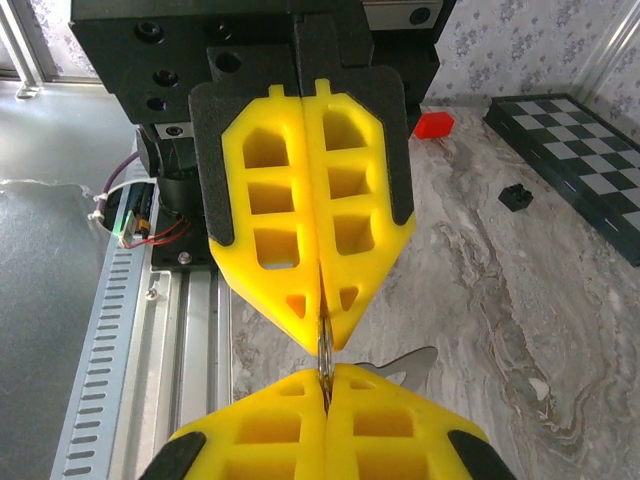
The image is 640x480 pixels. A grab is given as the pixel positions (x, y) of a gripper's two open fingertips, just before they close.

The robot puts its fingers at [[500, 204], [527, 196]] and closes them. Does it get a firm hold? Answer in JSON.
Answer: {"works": true}

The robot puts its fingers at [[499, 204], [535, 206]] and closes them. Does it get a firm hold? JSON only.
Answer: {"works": true}

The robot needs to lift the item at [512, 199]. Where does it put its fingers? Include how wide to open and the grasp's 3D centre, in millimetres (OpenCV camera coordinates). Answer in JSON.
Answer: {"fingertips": [[500, 188], [526, 213]], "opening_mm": 55, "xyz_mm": [274, -57, 556]}

